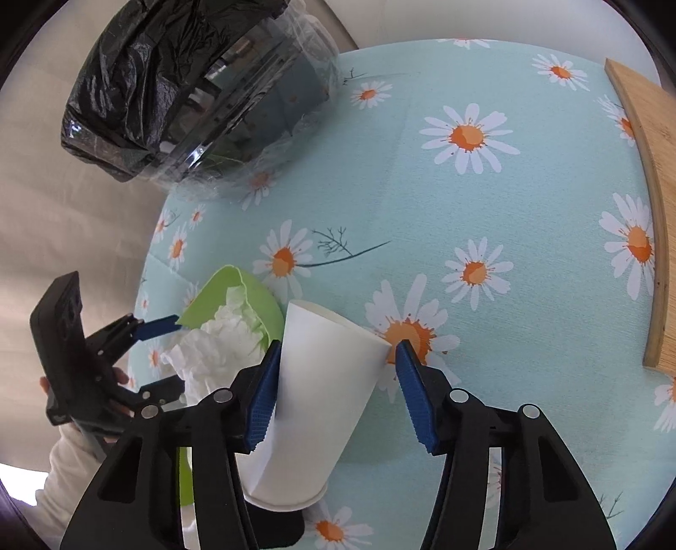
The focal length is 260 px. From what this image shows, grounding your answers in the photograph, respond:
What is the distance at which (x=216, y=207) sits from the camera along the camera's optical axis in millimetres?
260

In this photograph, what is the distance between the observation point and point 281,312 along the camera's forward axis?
0.565 feet

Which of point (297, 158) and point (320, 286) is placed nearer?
point (320, 286)

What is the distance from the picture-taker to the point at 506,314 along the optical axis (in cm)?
11.0

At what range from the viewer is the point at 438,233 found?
0.14 metres

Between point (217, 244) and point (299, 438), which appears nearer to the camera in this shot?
point (299, 438)

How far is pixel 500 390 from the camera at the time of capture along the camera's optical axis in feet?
0.34

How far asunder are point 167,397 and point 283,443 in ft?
0.38

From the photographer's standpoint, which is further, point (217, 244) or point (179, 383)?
point (217, 244)

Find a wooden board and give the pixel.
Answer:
(666, 211)

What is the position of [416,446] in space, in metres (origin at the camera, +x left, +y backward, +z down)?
(-0.043, -0.117, 0.090)

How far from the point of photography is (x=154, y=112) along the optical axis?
9.2cm

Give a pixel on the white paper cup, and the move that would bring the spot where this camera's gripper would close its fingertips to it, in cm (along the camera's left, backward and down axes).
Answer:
(321, 394), offset (0.7, 3.2, 0.9)

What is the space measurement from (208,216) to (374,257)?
211mm

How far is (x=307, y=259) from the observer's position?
17.7 centimetres

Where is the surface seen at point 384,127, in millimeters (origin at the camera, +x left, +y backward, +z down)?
(-35, -169, -115)

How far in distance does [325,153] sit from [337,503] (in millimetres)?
261

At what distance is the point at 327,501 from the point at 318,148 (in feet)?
0.89

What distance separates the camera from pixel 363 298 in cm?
15.1
